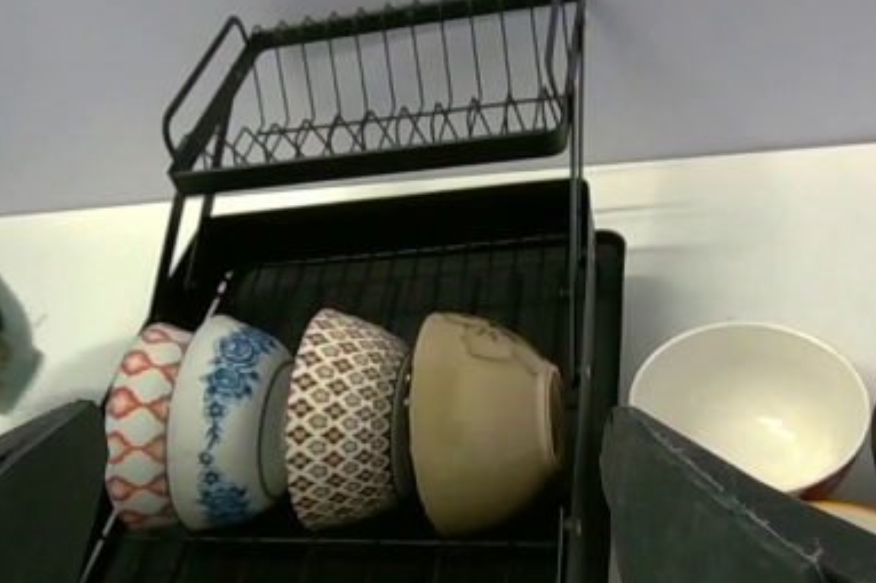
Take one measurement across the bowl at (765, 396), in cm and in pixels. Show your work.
True size: about 10.9 cm
Edges: (669, 343), (859, 449)
Apparent size = sqrt((859 - 669)^2 + (449 - 343)^2) = 218 px
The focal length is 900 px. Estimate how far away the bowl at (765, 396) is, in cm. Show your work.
Depth = focal length * true size / apparent size = 900 * 10.9 / 218 = 45.0 cm
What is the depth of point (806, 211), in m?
0.634
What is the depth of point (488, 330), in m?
0.438
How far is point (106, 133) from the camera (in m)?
0.857
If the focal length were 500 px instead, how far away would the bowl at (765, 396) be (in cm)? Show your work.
Depth = focal length * true size / apparent size = 500 * 10.9 / 218 = 25.0 cm
